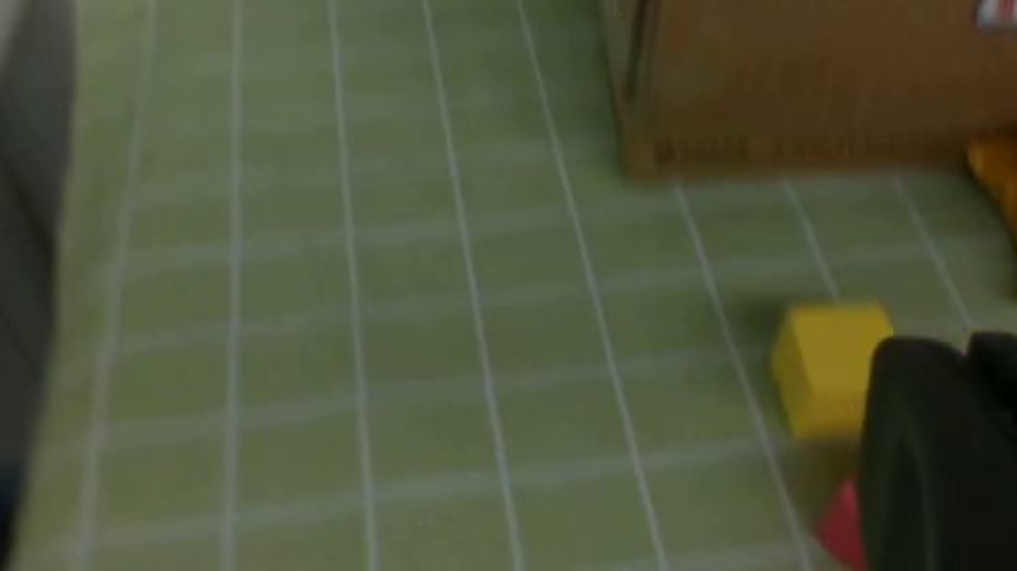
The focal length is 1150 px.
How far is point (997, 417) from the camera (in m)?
0.092
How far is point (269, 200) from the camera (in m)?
0.512
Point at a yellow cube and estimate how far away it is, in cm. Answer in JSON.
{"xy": [833, 368], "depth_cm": 41.1}
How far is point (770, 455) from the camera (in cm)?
42.6
